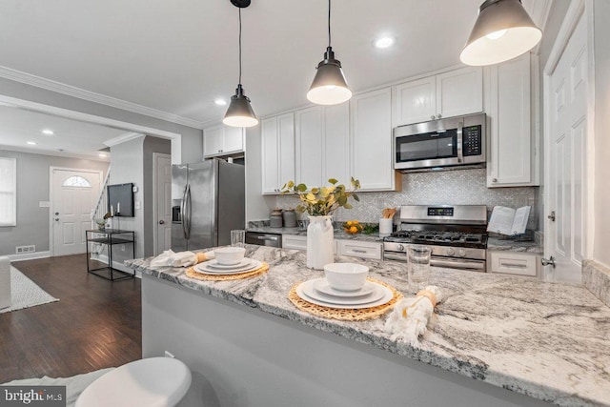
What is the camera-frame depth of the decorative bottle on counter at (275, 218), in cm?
403.9
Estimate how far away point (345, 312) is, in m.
0.855
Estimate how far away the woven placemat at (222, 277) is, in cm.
127.9
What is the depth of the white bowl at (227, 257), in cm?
136.4
